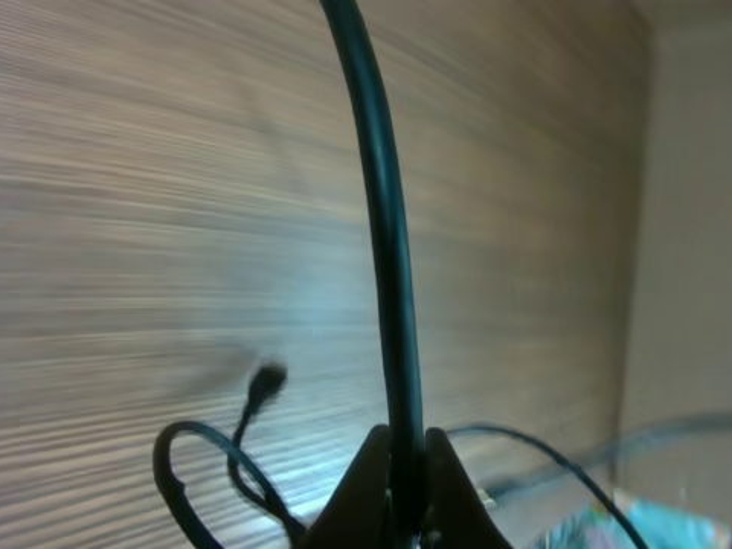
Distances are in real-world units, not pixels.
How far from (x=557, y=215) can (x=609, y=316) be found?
0.238m

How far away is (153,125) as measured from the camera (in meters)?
0.298

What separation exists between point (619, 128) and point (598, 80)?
97 mm

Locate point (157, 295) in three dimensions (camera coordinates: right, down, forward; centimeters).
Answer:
(-12.4, 1.2, 30.7)

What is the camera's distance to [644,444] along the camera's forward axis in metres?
0.789

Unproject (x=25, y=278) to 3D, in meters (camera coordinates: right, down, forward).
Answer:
(-0.172, 0.002, 0.265)

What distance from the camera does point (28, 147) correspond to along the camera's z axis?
262 mm

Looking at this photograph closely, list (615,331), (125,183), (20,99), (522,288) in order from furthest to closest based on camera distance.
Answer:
(615,331), (522,288), (125,183), (20,99)

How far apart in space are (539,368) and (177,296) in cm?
46.1

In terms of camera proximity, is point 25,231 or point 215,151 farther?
point 215,151

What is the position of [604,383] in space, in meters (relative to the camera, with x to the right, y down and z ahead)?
(0.379, 0.173, 0.751)

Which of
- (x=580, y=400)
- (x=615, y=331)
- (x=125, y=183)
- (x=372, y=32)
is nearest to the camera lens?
(x=125, y=183)

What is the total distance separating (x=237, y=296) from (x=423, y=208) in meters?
0.191

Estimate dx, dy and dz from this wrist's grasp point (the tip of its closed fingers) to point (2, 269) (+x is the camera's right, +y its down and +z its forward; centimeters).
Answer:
(-18.6, -3.7, 16.4)

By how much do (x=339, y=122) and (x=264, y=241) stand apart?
0.111 metres

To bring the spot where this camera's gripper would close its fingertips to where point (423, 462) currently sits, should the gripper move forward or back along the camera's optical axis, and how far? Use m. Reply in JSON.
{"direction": "back", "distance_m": 0.018}

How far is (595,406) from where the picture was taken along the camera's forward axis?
0.737 meters

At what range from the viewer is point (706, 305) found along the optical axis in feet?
2.347

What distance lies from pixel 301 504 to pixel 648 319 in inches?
25.97

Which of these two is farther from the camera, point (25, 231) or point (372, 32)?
point (372, 32)

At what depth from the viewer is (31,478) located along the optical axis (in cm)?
27.4

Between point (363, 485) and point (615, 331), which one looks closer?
point (363, 485)

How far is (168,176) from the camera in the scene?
306 millimetres

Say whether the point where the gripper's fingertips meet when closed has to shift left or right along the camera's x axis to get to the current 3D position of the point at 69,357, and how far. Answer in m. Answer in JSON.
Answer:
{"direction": "left", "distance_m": 0.167}

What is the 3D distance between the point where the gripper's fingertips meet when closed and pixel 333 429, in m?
0.324

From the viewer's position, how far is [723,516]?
69.9 cm

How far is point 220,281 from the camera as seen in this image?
33.2 cm
